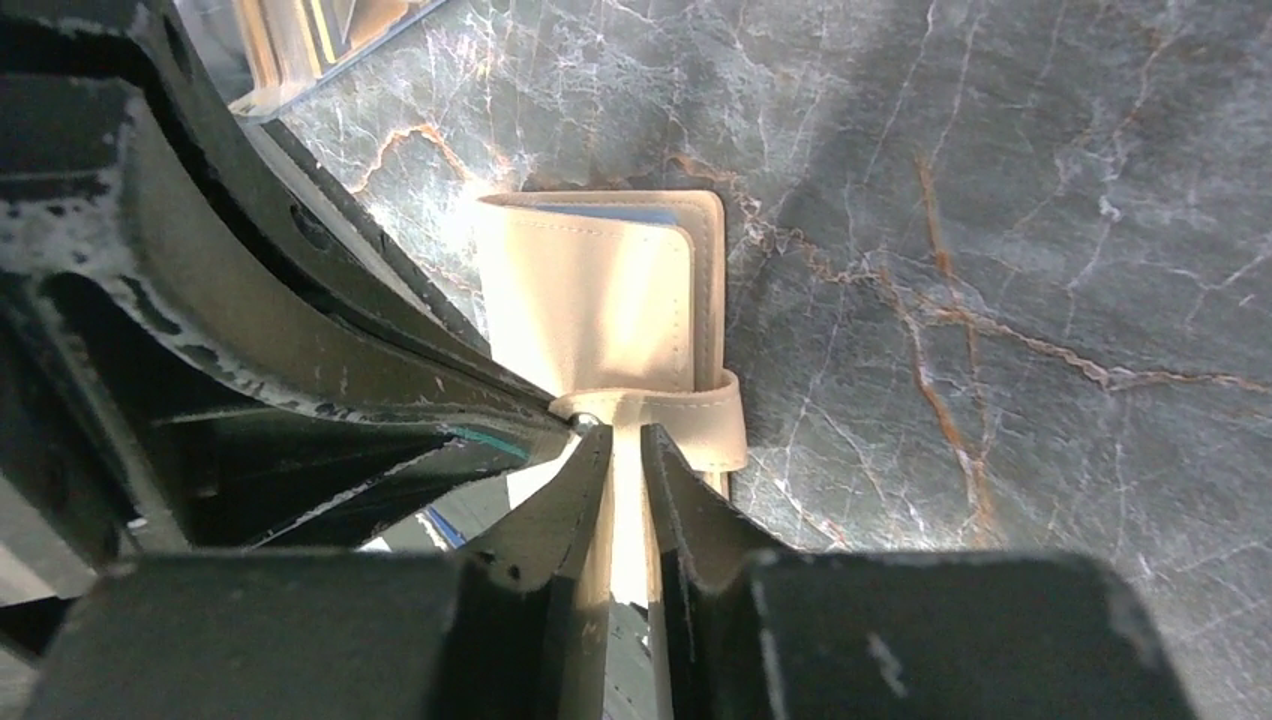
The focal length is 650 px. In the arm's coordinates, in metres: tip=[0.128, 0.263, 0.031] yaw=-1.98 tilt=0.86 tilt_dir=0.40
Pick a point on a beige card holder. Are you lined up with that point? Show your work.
Beige card holder: pixel (597, 261)
Spot straight below the gripper: (690, 405)
Error right in the image ≈ -0.016 m
Error up in the image ≈ 0.037 m
Image right, in the arm's axes = (cos(yaw), sin(yaw)) = (cos(-1.98), sin(-1.98)) = (-0.398, -0.917)
Image up, in the arm's axes = (-sin(yaw), cos(yaw)) = (0.917, -0.398)
Move = error right × image right + error up × image up = -0.016 × (-0.398, -0.917) + 0.037 × (0.917, -0.398) = (0.040, 0.000) m
Target = tip + move = (0.128, 0.263) + (0.040, 0.000) = (0.168, 0.263) m
Distance to move = √(0.040² + 0.000²) = 0.040 m
Lined up (within 0.02 m)? 0.040 ≥ 0.02, so no
